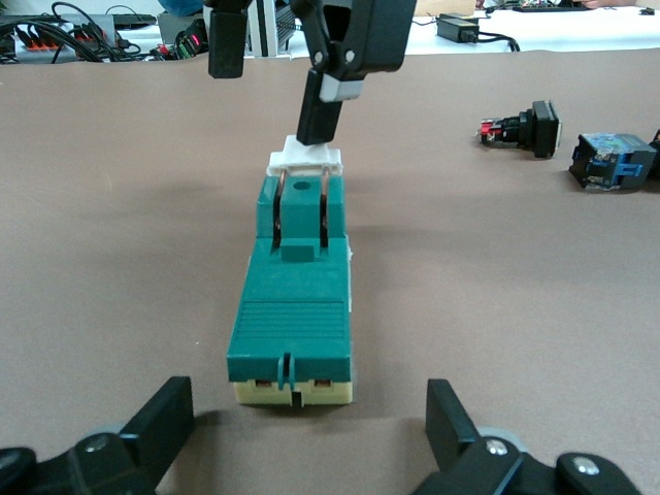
Check whether the dark green load switch located at <294, 299> sits less than 20 mm away from the jaw tips. (yes/no)

No

